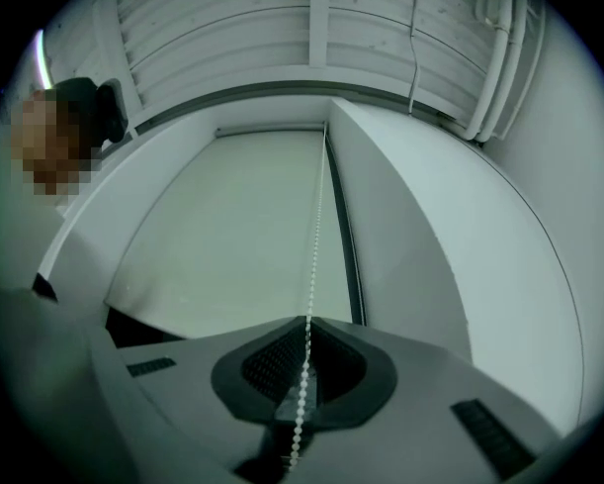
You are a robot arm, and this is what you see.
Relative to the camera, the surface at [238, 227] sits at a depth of 42.5 cm.
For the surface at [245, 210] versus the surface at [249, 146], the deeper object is the surface at [249, 146].
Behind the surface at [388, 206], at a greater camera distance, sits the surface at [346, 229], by 18.0 cm.
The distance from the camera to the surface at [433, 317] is 12.1 cm.
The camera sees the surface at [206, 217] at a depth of 45.1 cm.
